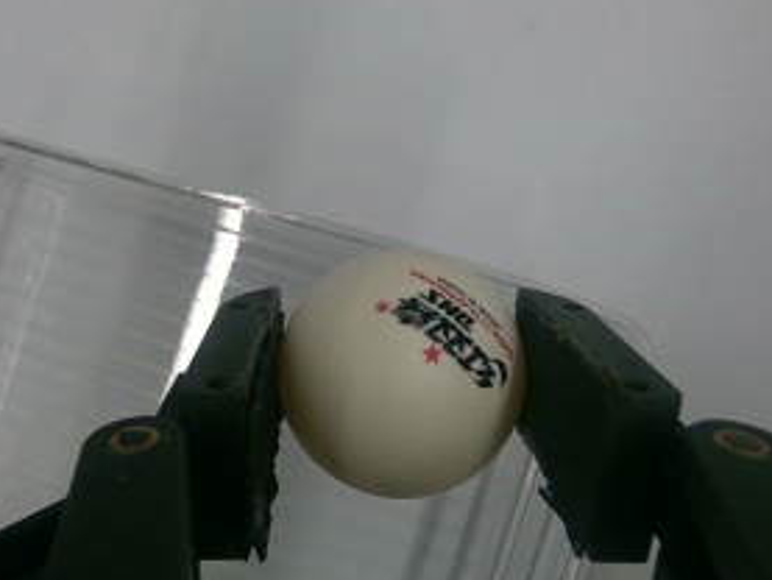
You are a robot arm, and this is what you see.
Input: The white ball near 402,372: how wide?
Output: approximately 3.3 centimeters
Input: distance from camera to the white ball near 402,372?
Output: approximately 7.1 centimeters
